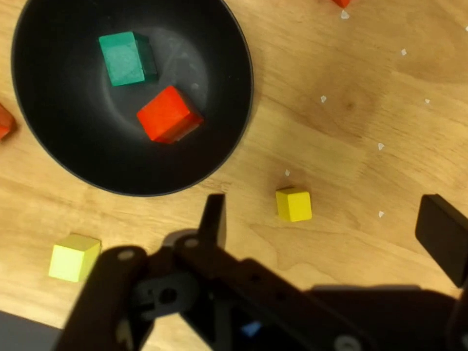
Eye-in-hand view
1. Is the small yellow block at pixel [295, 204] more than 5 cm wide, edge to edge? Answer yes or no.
No.
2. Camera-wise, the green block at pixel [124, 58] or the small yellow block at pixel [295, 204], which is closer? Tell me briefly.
It's the green block.
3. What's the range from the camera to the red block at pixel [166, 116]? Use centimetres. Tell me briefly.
Depth: 28.7 cm.
